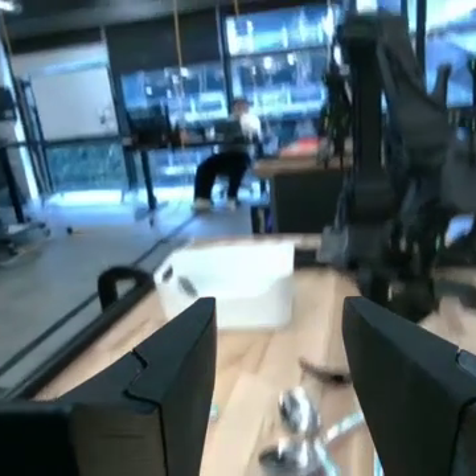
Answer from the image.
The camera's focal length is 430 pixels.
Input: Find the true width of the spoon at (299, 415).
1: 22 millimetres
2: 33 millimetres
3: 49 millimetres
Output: 2
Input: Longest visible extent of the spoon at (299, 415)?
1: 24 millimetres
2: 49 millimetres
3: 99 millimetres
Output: 2
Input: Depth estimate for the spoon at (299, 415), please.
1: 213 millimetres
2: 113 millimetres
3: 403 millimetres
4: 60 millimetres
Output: 3
